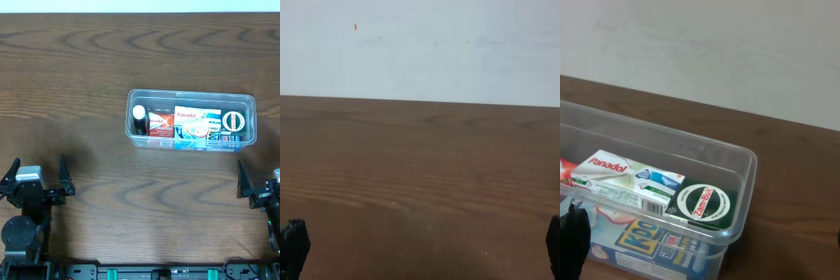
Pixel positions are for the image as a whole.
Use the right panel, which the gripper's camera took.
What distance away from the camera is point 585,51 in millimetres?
645

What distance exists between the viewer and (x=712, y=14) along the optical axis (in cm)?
52.6

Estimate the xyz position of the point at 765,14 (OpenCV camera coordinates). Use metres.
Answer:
(0.132, -0.254, 0.499)

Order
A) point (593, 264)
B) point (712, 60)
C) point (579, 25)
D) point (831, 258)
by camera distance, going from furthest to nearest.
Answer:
point (579, 25)
point (712, 60)
point (831, 258)
point (593, 264)

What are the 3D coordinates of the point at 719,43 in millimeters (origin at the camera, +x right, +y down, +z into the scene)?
(43, -211, 551)

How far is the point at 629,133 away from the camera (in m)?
0.320

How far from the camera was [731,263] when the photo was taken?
268mm

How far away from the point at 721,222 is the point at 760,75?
1.309 ft

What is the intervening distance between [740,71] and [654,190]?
1.266 feet

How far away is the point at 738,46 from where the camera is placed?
0.542 m

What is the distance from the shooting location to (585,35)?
624 millimetres

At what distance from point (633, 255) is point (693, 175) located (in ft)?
0.376

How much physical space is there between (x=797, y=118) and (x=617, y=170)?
44.2 cm

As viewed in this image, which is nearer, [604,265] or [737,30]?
[604,265]

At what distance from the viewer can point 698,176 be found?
0.314 metres

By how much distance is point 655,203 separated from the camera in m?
0.263

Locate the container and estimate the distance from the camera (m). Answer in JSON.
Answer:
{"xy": [724, 156], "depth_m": 0.292}

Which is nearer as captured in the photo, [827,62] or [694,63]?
[827,62]
